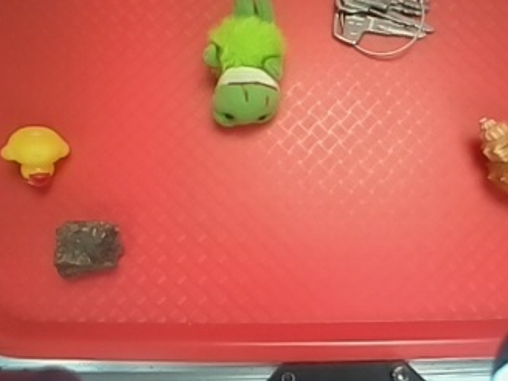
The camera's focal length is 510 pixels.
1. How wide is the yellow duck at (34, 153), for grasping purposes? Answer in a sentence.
To fit around the yellow duck at (34, 153), the fingers should spread 2.8 cm.
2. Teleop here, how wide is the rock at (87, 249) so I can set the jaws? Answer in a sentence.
The real-world width of the rock at (87, 249) is close to 3.4 cm.
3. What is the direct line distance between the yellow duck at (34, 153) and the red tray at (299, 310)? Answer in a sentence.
The yellow duck at (34, 153) and the red tray at (299, 310) are 16.4 cm apart.
